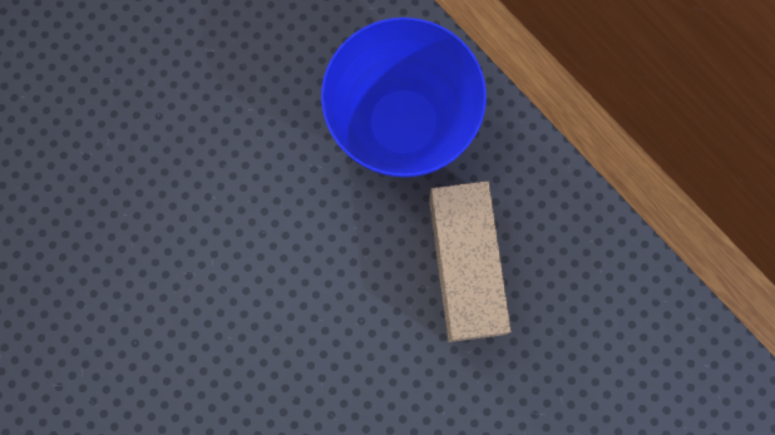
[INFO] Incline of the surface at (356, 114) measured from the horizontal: 50 deg
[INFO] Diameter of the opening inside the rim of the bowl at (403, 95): 16.2 cm
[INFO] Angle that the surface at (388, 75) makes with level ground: 49 deg
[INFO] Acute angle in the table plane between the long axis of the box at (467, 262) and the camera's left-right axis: 83 deg
